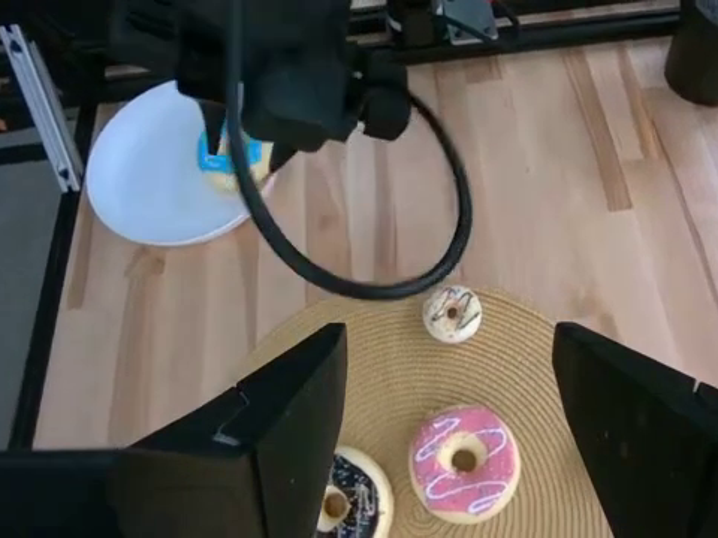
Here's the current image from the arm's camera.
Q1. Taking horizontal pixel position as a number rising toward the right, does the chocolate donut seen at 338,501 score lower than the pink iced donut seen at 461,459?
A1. yes

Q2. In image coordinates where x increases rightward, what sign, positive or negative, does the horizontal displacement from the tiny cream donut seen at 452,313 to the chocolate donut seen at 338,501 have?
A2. negative

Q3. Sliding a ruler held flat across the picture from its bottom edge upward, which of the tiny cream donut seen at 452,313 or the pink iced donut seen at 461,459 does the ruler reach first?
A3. the pink iced donut

